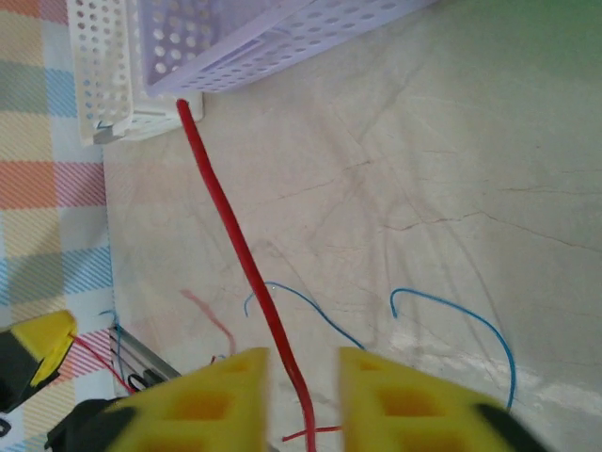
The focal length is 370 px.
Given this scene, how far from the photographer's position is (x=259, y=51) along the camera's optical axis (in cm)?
24.8

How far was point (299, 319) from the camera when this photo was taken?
32.6 cm

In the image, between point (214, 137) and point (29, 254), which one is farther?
point (29, 254)

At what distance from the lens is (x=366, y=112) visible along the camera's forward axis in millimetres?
255

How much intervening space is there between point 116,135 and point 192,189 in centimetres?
10.2

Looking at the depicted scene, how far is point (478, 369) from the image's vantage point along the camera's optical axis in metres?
0.214

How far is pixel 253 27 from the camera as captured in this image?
208 millimetres

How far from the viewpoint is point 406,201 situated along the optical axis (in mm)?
238

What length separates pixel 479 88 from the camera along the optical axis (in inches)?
7.85

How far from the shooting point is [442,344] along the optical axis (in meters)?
0.229

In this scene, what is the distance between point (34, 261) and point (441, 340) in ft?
2.438

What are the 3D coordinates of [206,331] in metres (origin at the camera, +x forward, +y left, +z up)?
(0.459, 0.112, -0.130)

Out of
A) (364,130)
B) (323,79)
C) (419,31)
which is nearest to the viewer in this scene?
(419,31)

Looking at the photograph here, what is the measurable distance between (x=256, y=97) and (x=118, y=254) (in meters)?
0.488

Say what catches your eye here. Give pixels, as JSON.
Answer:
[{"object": "red strand", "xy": [235, 245]}]

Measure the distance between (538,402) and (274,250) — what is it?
0.223 m

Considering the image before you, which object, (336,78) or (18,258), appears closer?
(336,78)

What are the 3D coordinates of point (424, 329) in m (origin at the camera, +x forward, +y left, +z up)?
(0.237, -0.083, -0.066)
